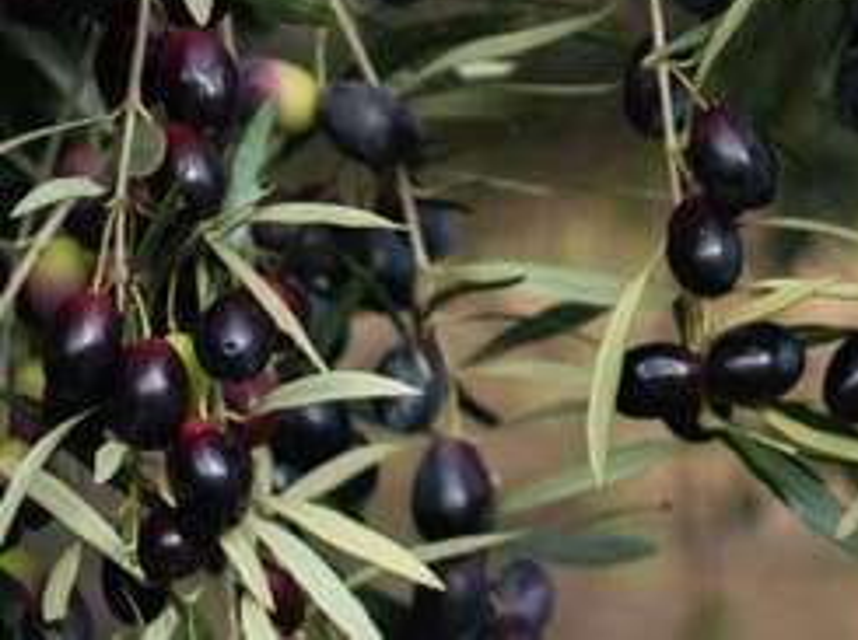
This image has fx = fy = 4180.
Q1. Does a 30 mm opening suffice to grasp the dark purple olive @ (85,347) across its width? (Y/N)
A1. Y.

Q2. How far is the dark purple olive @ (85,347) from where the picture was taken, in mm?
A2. Roughly 824 mm.

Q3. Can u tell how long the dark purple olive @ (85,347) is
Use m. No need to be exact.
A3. It measures roughly 0.02 m.

